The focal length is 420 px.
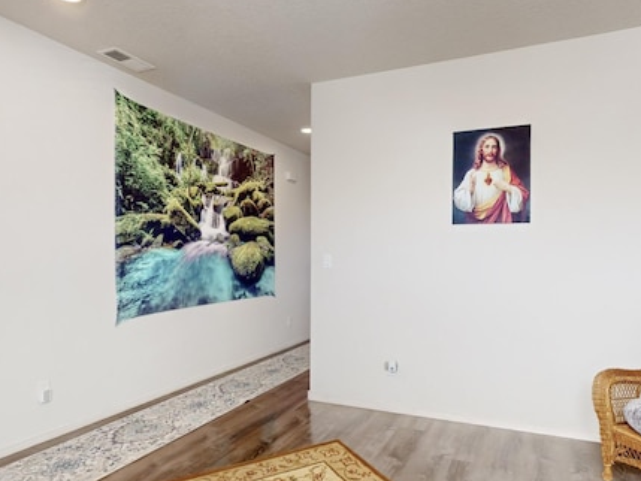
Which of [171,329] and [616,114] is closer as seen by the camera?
[616,114]

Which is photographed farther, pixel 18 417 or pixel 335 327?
pixel 335 327

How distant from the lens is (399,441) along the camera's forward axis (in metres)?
2.74

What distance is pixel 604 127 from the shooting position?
2631mm

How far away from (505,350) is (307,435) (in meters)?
1.52

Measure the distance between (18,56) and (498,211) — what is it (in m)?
3.31

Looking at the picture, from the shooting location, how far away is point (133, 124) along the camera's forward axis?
362 cm

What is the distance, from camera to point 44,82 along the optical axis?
3.06 m

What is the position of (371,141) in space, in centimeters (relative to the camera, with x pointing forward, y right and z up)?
(343, 43, 80)

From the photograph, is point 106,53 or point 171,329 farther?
point 171,329

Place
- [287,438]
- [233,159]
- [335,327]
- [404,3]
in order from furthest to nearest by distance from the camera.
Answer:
[233,159] > [335,327] > [287,438] > [404,3]

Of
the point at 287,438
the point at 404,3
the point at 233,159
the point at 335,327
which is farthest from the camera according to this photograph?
the point at 233,159

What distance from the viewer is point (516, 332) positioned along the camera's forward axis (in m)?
2.86

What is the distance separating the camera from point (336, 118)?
140 inches

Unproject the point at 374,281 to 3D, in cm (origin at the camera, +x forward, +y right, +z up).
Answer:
(339, 45, -34)

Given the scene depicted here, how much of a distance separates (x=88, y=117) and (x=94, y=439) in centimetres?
227

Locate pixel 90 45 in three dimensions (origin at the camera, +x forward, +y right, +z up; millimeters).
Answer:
(3144, -1562, 1338)

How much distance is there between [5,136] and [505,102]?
10.7 feet

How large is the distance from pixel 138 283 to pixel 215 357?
118 cm

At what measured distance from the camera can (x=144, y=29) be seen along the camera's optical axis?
287 centimetres

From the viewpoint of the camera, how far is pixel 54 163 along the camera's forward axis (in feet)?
10.2

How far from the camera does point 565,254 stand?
8.92 ft

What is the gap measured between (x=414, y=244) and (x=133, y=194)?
2.29 meters
